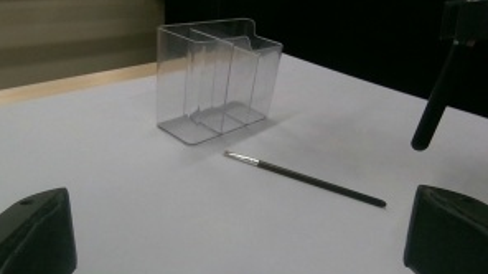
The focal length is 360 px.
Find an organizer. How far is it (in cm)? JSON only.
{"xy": [218, 60], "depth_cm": 31.1}
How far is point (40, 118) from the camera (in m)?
0.364
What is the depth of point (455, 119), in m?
0.469
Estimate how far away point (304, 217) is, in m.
0.272
